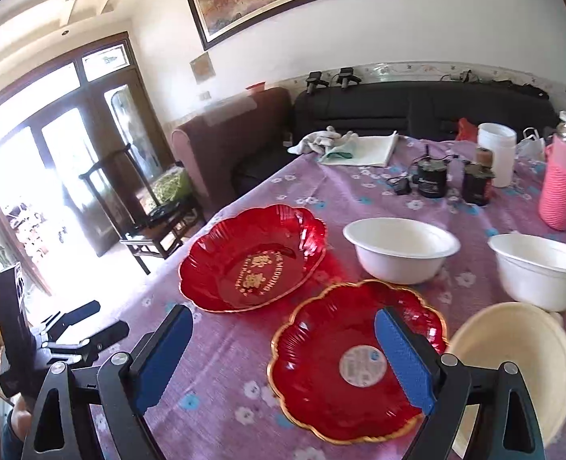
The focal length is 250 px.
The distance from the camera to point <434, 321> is 0.19 m.
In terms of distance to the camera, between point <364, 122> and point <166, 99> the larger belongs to point <166, 99>.
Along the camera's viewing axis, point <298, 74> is 1.66 m out.
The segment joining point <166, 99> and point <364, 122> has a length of 2.55 m.
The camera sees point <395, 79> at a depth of 1.30 m.
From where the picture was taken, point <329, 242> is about 0.35 m away.
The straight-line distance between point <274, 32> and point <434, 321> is 2.11 m.
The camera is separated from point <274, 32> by 1.49 m.
